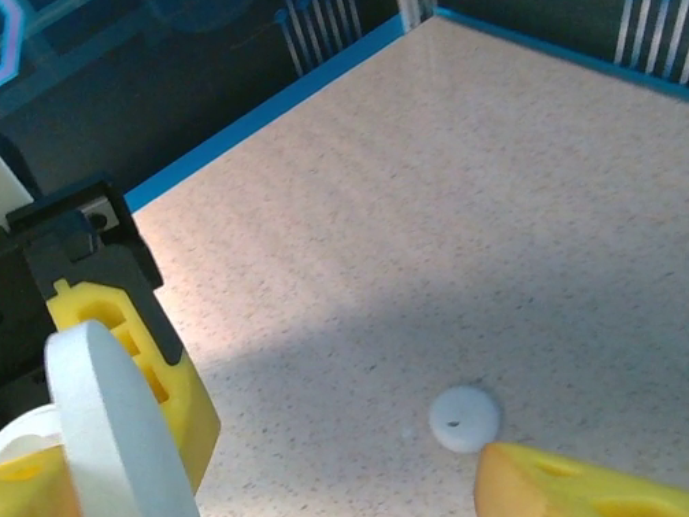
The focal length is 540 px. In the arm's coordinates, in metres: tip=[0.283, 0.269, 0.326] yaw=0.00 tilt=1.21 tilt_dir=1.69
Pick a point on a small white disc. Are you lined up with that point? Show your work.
Small white disc: at (465, 418)
Going straight down, the gripper lands: below the image
Offset right in the image ≈ 0.043 m
Offset up in the image ≈ 0.141 m
Image right, in the arm's axes = (cos(yaw), sin(yaw)) = (cos(0.00), sin(0.00)) = (1.000, 0.000)
Image up, in the arm's axes = (-sin(yaw), cos(yaw)) = (0.000, 1.000)
Move = offset right · image right + offset up · image up = 0.043 · (1.000, 0.000) + 0.141 · (0.000, 1.000) = (0.043, 0.141) m
New position = tip + move = (0.283, 0.269) + (0.043, 0.141) = (0.326, 0.410) m
Length of the move = √(0.043² + 0.141²) = 0.147 m
Lined up (within 0.02 m)? 0.147 ≥ 0.02, so no
